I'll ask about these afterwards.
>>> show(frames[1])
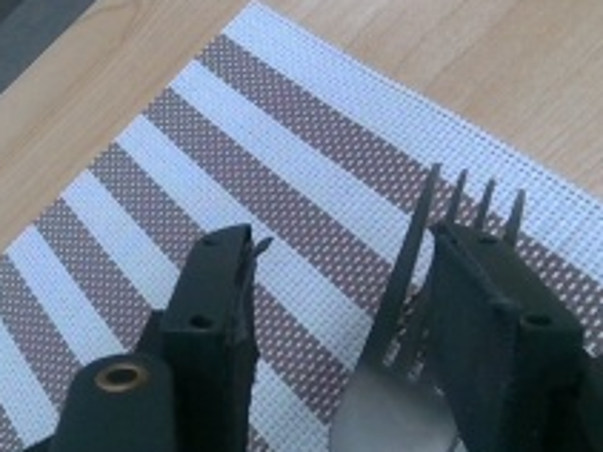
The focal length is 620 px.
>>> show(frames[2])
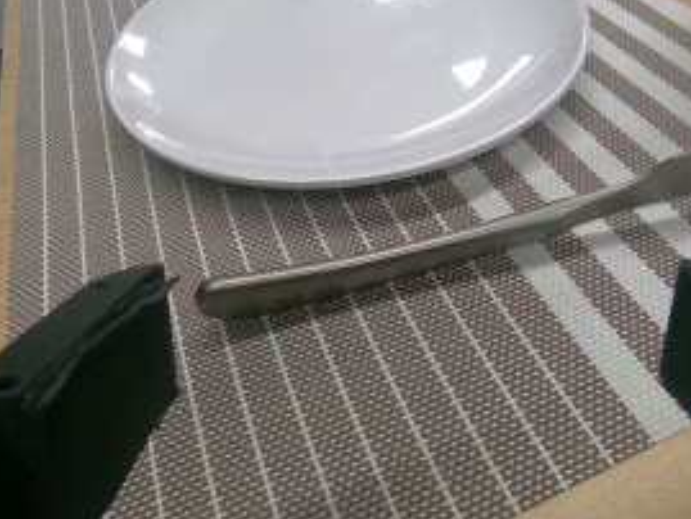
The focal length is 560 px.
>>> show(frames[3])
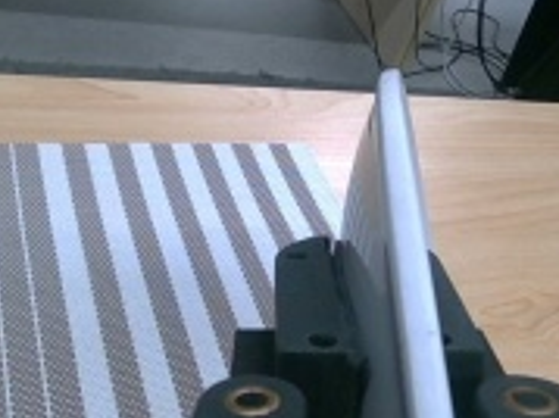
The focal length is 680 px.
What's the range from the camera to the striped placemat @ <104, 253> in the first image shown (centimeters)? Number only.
16.4

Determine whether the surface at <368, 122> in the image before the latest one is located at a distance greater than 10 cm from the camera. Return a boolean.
True

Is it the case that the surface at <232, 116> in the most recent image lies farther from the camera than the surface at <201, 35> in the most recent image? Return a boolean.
False

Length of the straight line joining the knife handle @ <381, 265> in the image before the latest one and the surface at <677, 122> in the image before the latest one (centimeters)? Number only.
12.8

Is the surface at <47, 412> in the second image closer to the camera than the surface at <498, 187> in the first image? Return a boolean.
True

